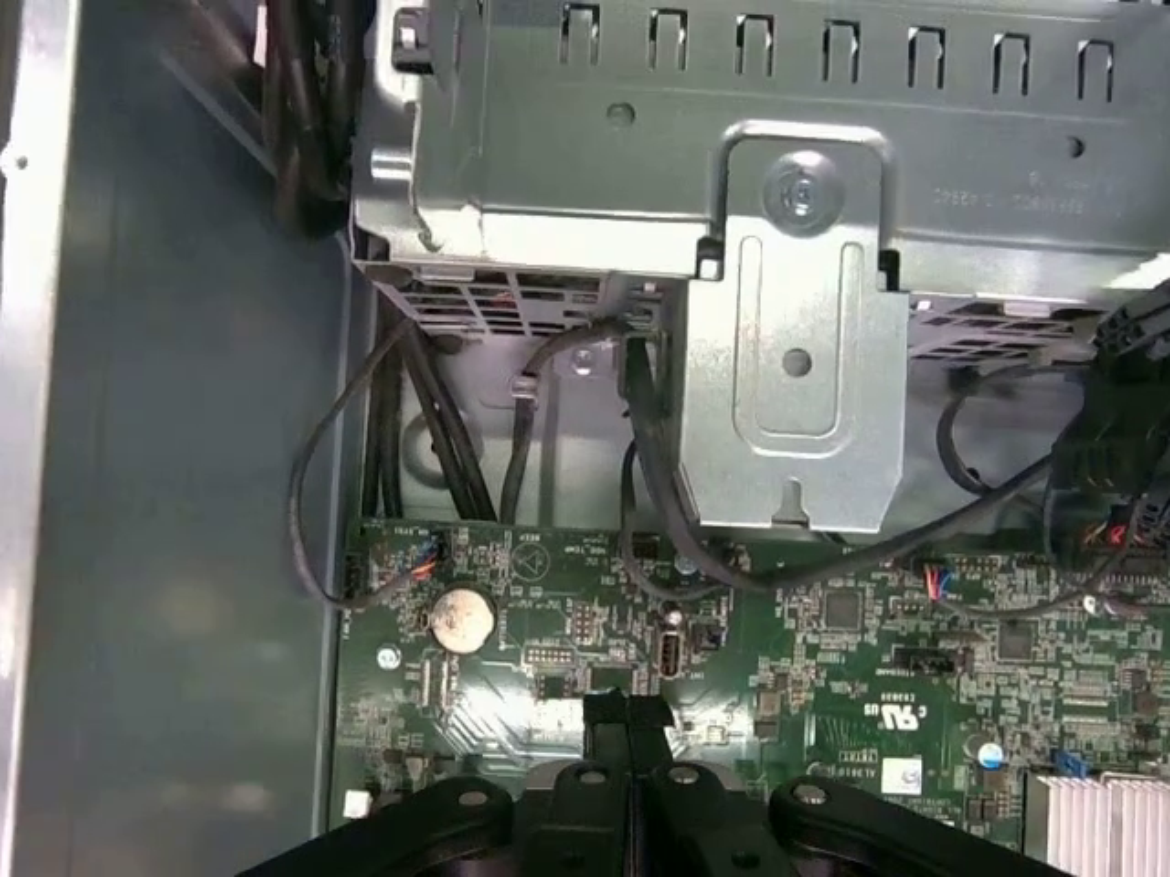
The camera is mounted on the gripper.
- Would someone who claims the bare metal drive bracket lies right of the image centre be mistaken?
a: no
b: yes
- a
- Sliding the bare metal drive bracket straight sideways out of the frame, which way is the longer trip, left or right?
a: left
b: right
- a
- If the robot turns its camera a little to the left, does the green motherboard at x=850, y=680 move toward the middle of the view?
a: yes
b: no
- b
